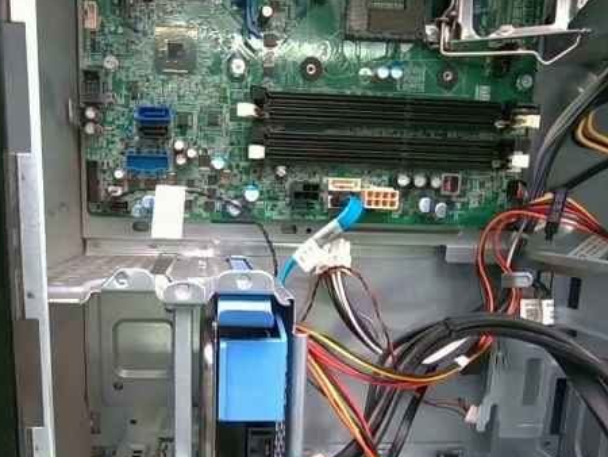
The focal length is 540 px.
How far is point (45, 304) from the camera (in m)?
0.149
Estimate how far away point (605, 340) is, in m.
0.239
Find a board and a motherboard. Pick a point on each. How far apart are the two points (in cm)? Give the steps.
Board: pixel (201, 81), depth ≈ 28.3 cm
Motherboard: pixel (273, 95), depth ≈ 27.9 cm
Gap in the image plane ≈ 3.9 cm
Depth gap = 28.3 − 27.9 = 0.4 cm
Straight-line distance = √(gap in the image plane² + depth gap²) = √(3.9² + 0.4²) = 3.9 cm
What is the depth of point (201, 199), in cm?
29.3
